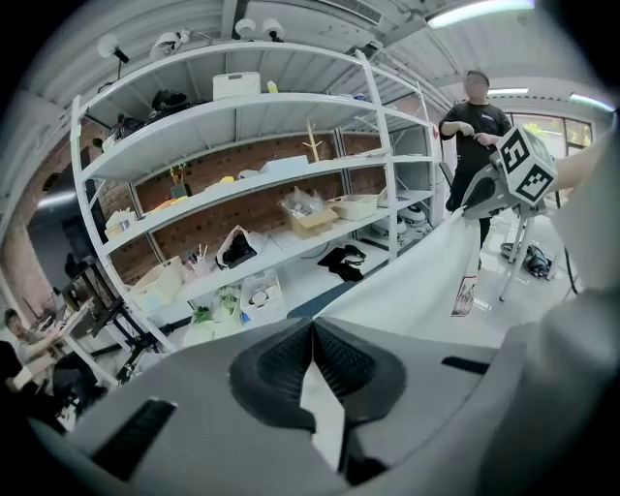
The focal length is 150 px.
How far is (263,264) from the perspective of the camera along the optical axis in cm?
78.7

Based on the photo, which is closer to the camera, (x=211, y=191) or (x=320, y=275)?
(x=211, y=191)

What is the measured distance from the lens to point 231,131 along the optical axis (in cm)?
77.2

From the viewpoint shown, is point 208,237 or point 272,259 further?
point 208,237

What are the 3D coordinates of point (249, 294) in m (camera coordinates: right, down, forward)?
(-0.426, 0.329, 0.968)

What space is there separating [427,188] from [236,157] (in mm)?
2219

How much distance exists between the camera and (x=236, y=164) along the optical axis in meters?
1.075

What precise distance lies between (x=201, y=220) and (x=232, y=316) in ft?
2.763

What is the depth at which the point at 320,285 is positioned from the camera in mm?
1122

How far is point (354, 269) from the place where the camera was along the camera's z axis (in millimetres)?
1180

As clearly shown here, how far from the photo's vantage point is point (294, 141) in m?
1.220

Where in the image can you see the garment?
[406, 290]

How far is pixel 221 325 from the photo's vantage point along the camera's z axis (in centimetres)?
82.0

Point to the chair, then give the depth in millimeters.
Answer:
[300,308], 655 millimeters

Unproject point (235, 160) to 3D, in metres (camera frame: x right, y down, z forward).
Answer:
(-0.626, -0.743, 1.058)

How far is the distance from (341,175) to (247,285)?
4.639 ft

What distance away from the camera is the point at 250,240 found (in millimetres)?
778

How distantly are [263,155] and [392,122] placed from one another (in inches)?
55.23

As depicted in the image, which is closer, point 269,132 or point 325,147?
point 269,132
